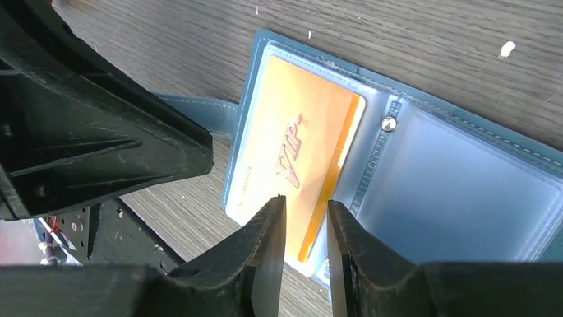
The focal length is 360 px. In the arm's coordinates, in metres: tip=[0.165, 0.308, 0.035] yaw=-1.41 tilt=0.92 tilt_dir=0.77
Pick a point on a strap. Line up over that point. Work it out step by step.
Strap: at (212, 112)
Going straight down, the gripper lands at: (318, 202)
Gap right in the picture ~ -0.069 m
Gap up in the picture ~ 0.038 m
Picture right, in the arm's axes = (cos(yaw), sin(yaw)) = (cos(-1.41), sin(-1.41)) = (0.160, -0.987)
Picture up, in the arm's axes = (-sin(yaw), cos(yaw)) = (0.987, 0.160)
Move = gap right * picture right + gap up * picture up = -0.069 * (0.160, -0.987) + 0.038 * (0.987, 0.160) = (0.026, 0.074) m
New position = tip + move = (0.165, 0.308) + (0.026, 0.074) = (0.191, 0.382) m
Distance to move = sqrt(0.026**2 + 0.074**2) = 0.078 m
Lined up to begin with (within 0.02 m)? 0.078 >= 0.02, so no
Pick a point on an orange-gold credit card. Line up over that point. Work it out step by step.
Orange-gold credit card: at (306, 113)
Going straight down, the gripper lands at: (318, 202)
Gap right in the picture ~ -0.006 m
Gap up in the picture ~ 0.038 m
Picture right, in the arm's axes = (cos(yaw), sin(yaw)) = (cos(-1.41), sin(-1.41)) = (0.160, -0.987)
Picture up, in the arm's axes = (-sin(yaw), cos(yaw)) = (0.987, 0.160)
Move = gap right * picture right + gap up * picture up = -0.006 * (0.160, -0.987) + 0.038 * (0.987, 0.160) = (0.037, 0.012) m
New position = tip + move = (0.165, 0.308) + (0.037, 0.012) = (0.202, 0.320) m
Distance to move = sqrt(0.037**2 + 0.012**2) = 0.039 m
Lined up to begin with (within 0.02 m)? 0.039 >= 0.02, so no
